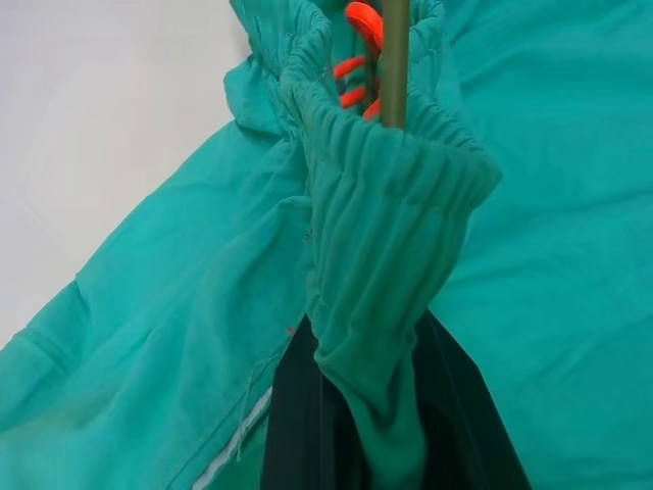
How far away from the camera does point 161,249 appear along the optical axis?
6.28 inches

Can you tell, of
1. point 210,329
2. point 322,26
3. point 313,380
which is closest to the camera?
point 313,380

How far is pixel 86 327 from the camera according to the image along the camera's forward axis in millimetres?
160

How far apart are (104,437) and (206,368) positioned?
43 mm

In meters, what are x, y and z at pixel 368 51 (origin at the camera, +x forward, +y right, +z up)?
(0.107, 0.011, 0.053)

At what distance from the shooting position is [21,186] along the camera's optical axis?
23.0cm

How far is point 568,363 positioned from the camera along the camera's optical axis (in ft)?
0.414

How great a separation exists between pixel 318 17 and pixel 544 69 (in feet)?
0.332

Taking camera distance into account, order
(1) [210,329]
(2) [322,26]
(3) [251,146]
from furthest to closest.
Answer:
1. (3) [251,146]
2. (1) [210,329]
3. (2) [322,26]

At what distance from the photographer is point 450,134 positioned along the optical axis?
0.225 ft

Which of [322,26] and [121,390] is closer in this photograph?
[322,26]

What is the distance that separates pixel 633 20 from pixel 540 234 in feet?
0.312

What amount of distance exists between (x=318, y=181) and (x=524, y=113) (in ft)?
0.401

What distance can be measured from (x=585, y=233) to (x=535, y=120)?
1.78 inches

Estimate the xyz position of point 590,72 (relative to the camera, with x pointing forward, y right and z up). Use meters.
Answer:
(0.148, 0.097, 0.065)

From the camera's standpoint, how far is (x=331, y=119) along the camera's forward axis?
2.28 inches

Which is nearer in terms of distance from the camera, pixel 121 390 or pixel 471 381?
pixel 471 381

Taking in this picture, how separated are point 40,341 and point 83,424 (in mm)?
44

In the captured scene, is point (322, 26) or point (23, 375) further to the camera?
point (23, 375)

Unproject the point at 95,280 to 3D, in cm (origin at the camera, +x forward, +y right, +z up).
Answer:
(16.2, -9.5, -1.3)

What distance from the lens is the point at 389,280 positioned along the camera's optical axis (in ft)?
0.189

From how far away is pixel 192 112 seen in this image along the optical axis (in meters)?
0.205

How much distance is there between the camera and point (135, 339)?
143 millimetres
